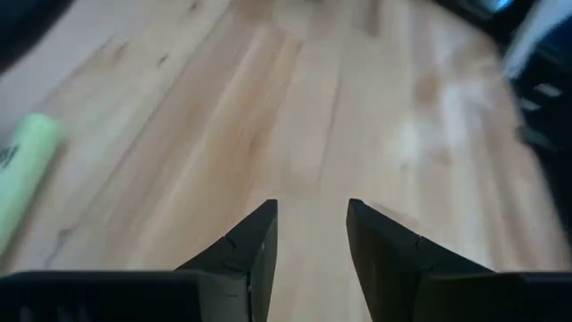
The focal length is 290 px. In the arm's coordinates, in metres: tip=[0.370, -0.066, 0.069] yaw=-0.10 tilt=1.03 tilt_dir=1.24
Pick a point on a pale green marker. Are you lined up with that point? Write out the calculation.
Pale green marker: pixel (27, 155)
Spot straight below the gripper: (261, 269)
Offset right in the picture ≈ -0.130 m
Offset up in the picture ≈ 0.042 m
Picture right, in the arm's axes = (cos(yaw), sin(yaw)) = (cos(-0.10), sin(-0.10)) = (0.995, -0.100)
Picture up, in the arm's axes = (-sin(yaw), cos(yaw)) = (0.100, 0.995)
Move = offset right · picture right + offset up · picture up = -0.130 · (0.995, -0.100) + 0.042 · (0.100, 0.995) = (-0.125, 0.055) m
New position = tip + move = (0.370, -0.066) + (-0.125, 0.055) = (0.245, -0.011) m
Distance to move = √((-0.125)² + 0.055²) = 0.137 m
Lined up (within 0.02 m)? 0.137 ≥ 0.02, so no
